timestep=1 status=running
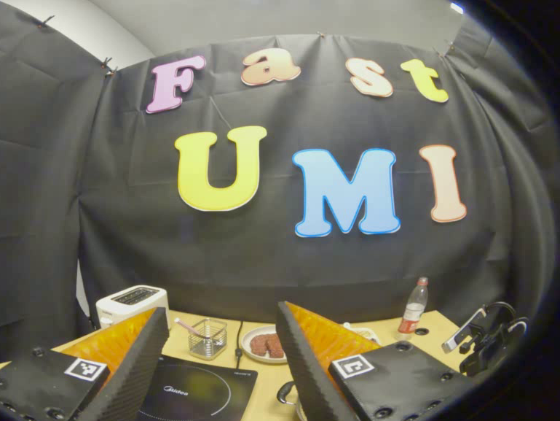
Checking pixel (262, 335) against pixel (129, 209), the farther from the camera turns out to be pixel (129, 209).
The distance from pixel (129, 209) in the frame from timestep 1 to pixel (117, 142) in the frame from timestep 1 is 16.1 in.
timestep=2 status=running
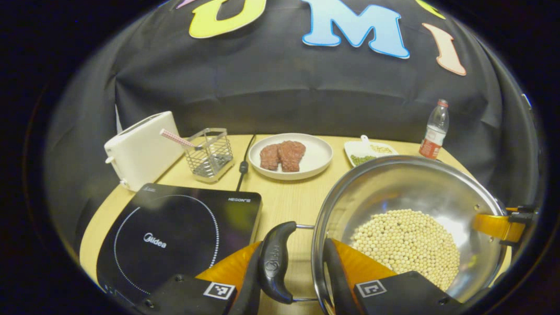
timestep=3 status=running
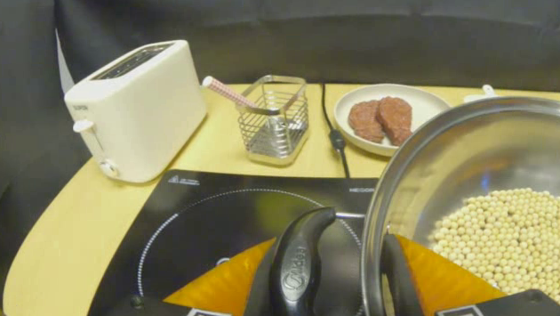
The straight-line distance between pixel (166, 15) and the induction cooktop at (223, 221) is 22.8 in.
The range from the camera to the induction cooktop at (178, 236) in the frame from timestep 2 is 7.2 in.
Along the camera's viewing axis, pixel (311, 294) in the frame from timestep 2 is 5.7 in out.
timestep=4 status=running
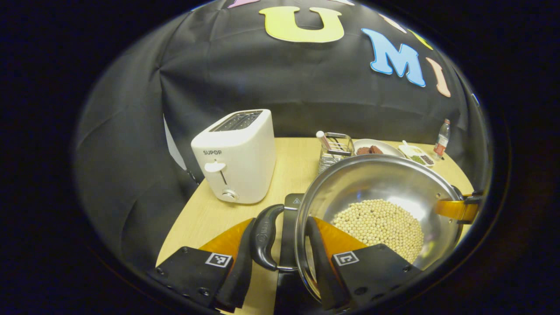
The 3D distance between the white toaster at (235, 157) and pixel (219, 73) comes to 18.8 in.
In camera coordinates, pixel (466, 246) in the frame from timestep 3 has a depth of 7.0 in.
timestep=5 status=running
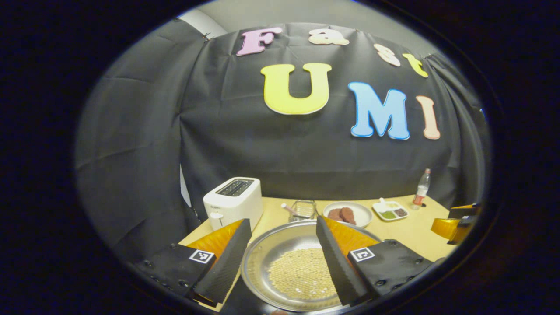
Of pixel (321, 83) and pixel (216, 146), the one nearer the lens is pixel (321, 83).
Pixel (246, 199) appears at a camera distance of 15.5 in.
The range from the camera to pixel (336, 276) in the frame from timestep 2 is 2.7 in.
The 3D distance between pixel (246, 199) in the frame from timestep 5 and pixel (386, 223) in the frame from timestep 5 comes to 22.7 in.
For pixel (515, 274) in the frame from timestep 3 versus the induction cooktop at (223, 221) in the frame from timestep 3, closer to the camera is pixel (515, 274) in the frame from timestep 3.
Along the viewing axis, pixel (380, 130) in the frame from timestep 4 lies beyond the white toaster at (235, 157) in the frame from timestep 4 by 11.7 in.
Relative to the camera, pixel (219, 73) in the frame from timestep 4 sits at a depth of 16.8 in.
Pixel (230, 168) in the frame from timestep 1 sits 33.3 in from the camera.
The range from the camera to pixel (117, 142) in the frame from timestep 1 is 34.7 in.
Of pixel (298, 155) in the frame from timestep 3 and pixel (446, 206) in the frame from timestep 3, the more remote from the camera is pixel (298, 155) in the frame from timestep 3.
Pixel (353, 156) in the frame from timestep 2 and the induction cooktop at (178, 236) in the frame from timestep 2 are 17.3 in apart.
